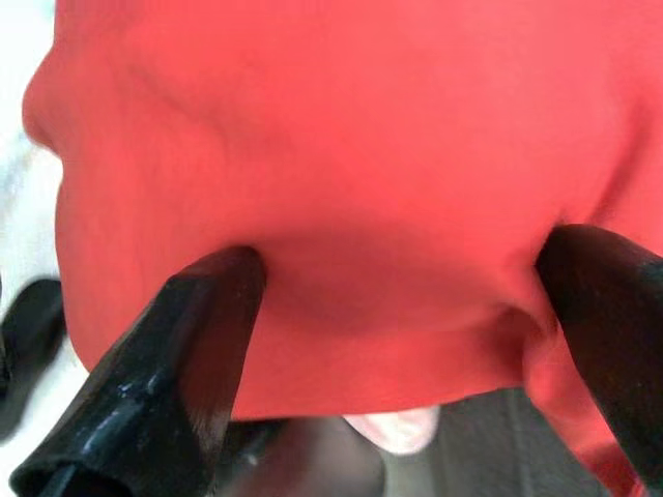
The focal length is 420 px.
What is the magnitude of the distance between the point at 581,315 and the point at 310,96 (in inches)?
2.66

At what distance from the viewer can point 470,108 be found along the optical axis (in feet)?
0.25

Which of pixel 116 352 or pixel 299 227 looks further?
pixel 299 227

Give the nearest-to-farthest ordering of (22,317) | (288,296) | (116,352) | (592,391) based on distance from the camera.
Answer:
(116,352), (592,391), (288,296), (22,317)

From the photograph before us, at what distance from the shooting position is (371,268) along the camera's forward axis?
90mm

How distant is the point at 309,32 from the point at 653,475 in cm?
9.3

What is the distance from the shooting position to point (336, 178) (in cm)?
8.0

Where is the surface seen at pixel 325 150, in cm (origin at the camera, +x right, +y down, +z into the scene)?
(-0.1, -1.7, 7.9)

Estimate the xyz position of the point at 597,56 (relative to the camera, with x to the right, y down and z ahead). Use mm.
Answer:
(55, -38, 85)

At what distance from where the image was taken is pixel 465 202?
0.08 m

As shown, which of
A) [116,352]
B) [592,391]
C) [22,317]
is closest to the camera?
[116,352]

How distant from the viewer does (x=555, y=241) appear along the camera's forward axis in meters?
0.08

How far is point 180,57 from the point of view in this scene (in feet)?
0.29

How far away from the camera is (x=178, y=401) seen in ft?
0.20

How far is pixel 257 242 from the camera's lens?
0.310 feet

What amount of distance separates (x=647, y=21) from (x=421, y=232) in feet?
0.21

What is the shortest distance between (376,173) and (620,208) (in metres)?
0.06

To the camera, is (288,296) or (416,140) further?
(288,296)

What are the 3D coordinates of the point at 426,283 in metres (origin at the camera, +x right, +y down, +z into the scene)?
(0.021, 0.009, 0.089)

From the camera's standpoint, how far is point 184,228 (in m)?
0.11

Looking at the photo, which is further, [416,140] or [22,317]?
[22,317]

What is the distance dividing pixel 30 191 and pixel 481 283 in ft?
2.20
